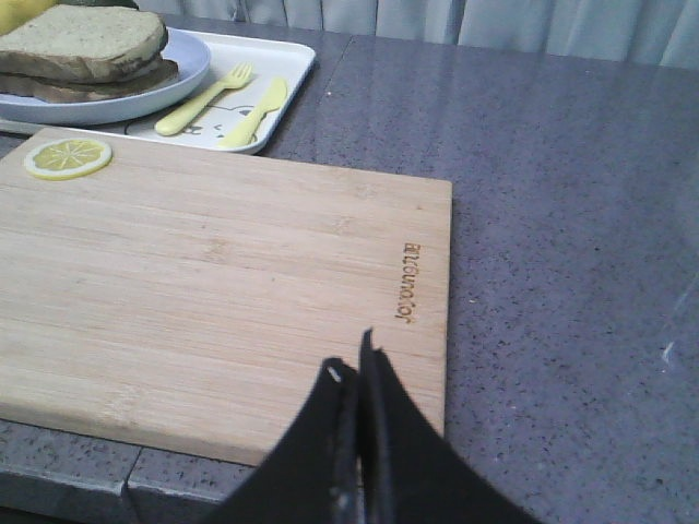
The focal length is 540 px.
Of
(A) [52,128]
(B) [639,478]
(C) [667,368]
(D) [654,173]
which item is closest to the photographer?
(B) [639,478]

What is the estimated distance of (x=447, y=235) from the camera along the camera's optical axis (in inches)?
13.93

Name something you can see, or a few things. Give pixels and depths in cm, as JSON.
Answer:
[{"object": "yellow fork", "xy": [202, 98], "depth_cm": 51.1}]

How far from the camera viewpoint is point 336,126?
0.507 m

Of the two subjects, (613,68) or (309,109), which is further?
(613,68)

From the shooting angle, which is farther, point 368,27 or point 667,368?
point 368,27

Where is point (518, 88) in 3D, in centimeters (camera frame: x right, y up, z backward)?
(19.2, 17.9, -60.4)

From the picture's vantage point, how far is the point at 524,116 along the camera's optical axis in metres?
0.550

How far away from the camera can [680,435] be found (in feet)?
0.872

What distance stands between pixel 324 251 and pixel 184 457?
143 millimetres

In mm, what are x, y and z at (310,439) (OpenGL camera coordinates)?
(-5, -28, -81)

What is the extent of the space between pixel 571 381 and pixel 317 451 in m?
0.247

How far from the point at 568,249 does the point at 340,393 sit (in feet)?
1.068

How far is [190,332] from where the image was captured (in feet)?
0.910

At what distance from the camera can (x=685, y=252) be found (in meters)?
0.383

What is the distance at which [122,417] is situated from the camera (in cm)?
23.9

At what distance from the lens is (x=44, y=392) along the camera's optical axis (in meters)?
0.247

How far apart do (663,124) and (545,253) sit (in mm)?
287
